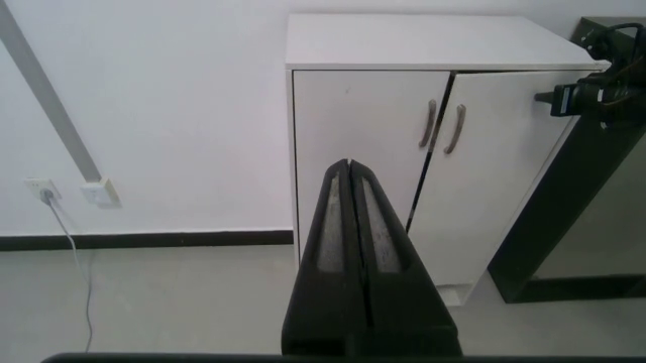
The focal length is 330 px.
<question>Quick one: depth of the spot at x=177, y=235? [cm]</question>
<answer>129.1 centimeters</answer>
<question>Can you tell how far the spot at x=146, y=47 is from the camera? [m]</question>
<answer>0.834 meters</answer>
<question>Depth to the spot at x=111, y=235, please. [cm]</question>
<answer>127.3 centimeters</answer>
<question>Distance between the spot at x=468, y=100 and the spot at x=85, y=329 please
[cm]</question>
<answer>134.1 centimeters</answer>
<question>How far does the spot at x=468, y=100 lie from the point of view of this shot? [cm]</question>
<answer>62.8 centimeters</answer>
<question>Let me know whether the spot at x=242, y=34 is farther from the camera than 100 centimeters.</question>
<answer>no</answer>
